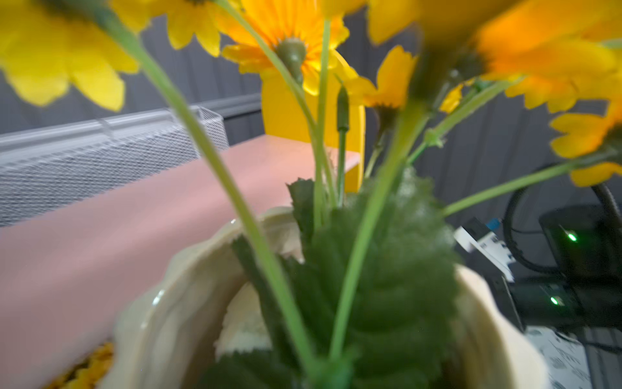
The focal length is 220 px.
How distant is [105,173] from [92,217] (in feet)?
0.325

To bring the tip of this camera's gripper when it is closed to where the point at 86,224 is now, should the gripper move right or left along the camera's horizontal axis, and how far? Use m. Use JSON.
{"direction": "left", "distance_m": 0.206}

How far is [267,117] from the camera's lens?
40.0 cm

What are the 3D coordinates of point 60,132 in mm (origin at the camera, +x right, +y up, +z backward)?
(-354, 82, -307)

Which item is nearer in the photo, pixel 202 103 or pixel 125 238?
pixel 125 238

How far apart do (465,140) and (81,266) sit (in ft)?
2.113

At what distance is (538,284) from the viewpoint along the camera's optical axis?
27.7 cm

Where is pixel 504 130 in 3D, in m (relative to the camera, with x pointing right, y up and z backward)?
(0.403, 0.125, -0.454)

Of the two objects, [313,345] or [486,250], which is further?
[486,250]

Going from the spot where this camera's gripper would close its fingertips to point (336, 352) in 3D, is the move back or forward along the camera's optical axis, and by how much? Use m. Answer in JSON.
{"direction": "back", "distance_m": 0.040}

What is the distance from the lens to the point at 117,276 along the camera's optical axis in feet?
0.473

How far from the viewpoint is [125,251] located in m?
0.166

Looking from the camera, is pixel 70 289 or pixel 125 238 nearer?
pixel 70 289

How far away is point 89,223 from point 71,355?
5.34 inches

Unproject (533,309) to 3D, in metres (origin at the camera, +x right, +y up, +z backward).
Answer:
(0.277, -0.134, -0.271)

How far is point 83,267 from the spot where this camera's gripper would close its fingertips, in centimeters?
17.1

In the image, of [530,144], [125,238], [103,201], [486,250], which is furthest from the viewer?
[530,144]

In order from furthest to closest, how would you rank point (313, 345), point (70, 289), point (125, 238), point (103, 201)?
point (103, 201) > point (125, 238) > point (70, 289) > point (313, 345)

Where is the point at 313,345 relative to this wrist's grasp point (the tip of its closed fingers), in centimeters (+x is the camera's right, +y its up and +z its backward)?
(0.1, 1.2, 3.6)

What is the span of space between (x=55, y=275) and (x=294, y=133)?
0.990ft

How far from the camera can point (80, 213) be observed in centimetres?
21.6

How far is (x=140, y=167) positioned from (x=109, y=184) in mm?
40

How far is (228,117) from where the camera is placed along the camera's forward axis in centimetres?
50.6

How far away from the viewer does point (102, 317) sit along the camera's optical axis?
0.397ft

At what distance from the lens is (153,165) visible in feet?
1.040

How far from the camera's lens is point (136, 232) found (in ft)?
0.607

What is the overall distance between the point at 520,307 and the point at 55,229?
0.511 metres
